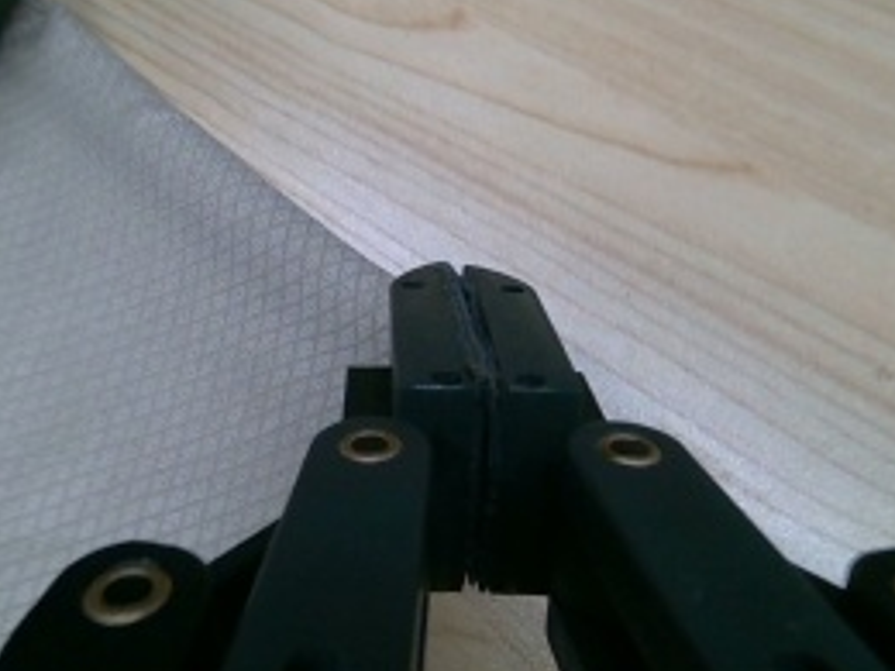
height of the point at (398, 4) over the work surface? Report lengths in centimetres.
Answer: 0.0 centimeters
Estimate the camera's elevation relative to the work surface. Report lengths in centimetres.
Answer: 11.7 centimeters
